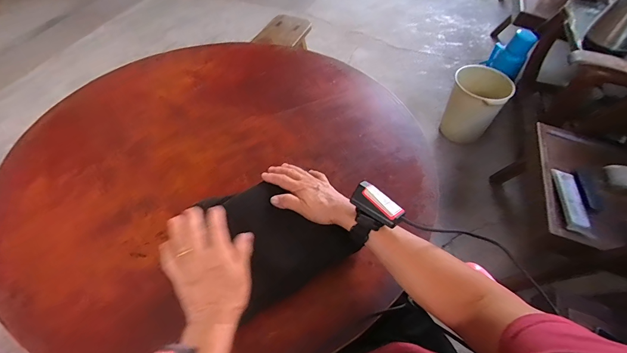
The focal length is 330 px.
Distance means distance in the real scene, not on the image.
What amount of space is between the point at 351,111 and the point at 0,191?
2.199ft

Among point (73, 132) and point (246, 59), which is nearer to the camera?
point (73, 132)

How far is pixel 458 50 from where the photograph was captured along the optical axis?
5.727 ft

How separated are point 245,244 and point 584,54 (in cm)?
98.4

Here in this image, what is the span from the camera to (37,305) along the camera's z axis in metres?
0.457

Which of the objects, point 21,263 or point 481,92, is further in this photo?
point 481,92

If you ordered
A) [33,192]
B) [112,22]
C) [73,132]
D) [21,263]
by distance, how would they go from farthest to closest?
1. [112,22]
2. [73,132]
3. [33,192]
4. [21,263]

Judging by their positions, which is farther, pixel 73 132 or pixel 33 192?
pixel 73 132

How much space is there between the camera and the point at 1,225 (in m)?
0.538

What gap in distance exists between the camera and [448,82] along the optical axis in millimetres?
1603

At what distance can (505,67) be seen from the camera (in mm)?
1375

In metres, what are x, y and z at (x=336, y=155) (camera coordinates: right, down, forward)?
(0.045, -0.042, 0.655)

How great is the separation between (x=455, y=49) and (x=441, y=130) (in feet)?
2.207

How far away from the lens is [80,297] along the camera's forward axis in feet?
1.531

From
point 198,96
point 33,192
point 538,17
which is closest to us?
point 33,192

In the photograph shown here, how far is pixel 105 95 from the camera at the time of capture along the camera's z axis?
0.715m

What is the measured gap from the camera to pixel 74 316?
0.449 meters

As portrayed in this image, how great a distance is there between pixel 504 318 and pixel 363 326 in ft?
0.566

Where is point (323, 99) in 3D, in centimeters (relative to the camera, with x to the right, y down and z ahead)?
(2.2, -17.4, 75.3)

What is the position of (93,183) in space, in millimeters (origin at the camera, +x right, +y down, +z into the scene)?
(-392, 12, 590)

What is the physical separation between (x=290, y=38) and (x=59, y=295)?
3.285 feet

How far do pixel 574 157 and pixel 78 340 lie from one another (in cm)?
127.1

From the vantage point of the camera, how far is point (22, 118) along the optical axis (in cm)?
132.7
